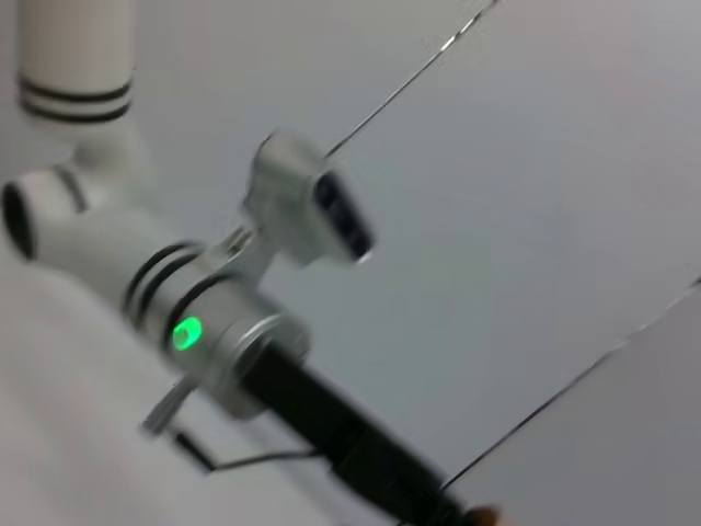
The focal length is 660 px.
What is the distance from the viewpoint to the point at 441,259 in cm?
76.1

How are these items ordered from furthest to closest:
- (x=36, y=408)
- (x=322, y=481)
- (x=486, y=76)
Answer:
(x=322, y=481) > (x=486, y=76) > (x=36, y=408)

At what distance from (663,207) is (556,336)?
190 millimetres

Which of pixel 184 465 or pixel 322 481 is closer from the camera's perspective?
pixel 184 465

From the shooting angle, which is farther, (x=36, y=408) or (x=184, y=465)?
(x=184, y=465)

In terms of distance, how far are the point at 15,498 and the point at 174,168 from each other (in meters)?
0.378

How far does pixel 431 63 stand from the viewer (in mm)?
701

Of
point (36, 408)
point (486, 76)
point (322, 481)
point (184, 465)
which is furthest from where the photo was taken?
point (322, 481)

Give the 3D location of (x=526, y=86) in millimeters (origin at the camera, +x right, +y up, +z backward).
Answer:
(180, 191, -714)

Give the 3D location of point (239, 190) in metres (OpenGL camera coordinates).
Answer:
(-0.129, 0.081, -0.723)

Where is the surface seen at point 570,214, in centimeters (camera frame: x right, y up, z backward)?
(24.1, 5.7, -75.8)

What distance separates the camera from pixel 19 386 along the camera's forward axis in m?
0.508

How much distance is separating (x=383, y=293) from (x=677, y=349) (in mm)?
336

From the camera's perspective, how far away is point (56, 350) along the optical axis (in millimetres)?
579

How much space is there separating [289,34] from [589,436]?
0.547m

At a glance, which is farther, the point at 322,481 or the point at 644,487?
the point at 322,481

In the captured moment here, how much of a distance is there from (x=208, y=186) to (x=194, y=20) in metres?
0.168

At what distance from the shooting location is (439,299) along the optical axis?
77.4 cm

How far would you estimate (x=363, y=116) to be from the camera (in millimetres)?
712

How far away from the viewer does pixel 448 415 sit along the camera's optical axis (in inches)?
32.10

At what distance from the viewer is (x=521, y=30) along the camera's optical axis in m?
0.698

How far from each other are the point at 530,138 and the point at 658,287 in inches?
9.52

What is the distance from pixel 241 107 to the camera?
2.298 feet
